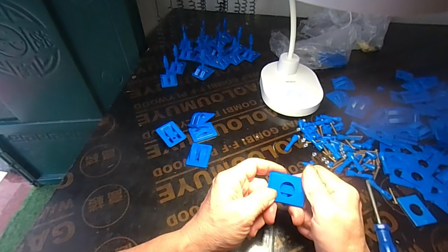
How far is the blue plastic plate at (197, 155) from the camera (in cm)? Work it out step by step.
Endpoints: (202, 143), (195, 167)
Real span: about 4.0 cm
Span in pixels = sqrt((202 - 195)^2 + (167 - 143)^2) = 25 px
Focal length: about 240 px
Depth = focal length * real span / span in pixels = 240 * 4.0 / 25 = 38.4 cm
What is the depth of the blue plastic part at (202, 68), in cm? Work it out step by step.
Endpoints: (204, 50), (194, 77)
Real span: about 6.4 cm
Span in pixels = sqrt((204 - 194)^2 + (77 - 50)^2) = 29 px
Depth = focal length * real span / span in pixels = 240 * 6.4 / 29 = 53.0 cm
